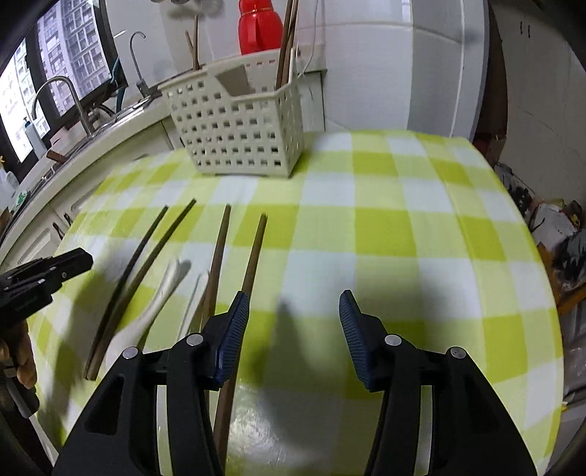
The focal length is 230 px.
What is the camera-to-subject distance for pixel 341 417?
0.110 metres

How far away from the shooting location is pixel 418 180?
0.774ft

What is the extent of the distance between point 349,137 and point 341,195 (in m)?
0.144

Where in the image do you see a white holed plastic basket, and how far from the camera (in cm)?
(234, 135), 22.6 cm

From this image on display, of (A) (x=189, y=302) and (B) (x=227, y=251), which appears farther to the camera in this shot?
(B) (x=227, y=251)

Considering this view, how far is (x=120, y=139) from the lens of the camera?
37.8 centimetres

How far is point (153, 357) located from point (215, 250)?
0.146 m

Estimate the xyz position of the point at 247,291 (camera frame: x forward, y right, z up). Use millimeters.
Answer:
(176, -38, -40)

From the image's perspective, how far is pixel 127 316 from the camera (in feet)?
0.563

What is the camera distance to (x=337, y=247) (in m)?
0.193

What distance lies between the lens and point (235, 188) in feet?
0.870

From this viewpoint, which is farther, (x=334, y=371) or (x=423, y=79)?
(x=423, y=79)

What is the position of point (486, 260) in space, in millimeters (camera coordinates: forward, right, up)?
(158, 185, -18)

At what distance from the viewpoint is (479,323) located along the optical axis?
127mm

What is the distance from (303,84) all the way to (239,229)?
51.5cm

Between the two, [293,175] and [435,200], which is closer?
[435,200]

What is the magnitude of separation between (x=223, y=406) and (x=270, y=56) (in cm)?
34.4

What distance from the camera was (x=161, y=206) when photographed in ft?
0.888
